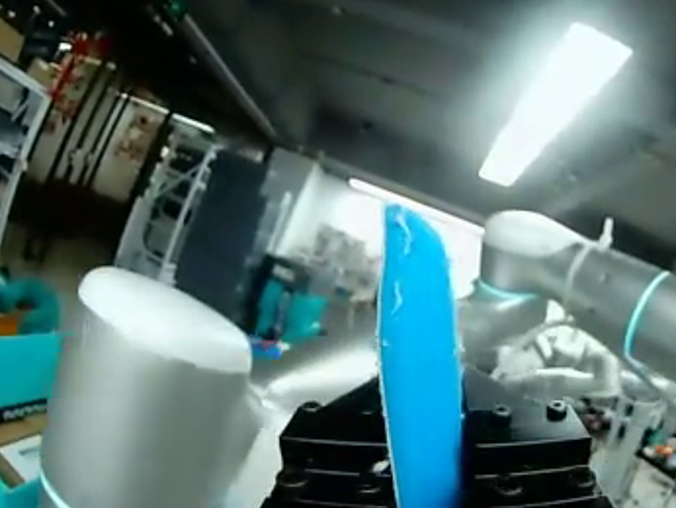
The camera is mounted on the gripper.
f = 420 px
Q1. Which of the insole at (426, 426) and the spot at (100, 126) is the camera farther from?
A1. the spot at (100, 126)

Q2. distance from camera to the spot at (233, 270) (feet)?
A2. 5.8 feet

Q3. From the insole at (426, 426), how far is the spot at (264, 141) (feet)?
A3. 15.8 feet

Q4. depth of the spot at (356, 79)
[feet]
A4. 10.8 feet

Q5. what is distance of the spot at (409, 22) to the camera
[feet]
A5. 7.6 feet

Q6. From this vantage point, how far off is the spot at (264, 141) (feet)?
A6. 15.2 feet

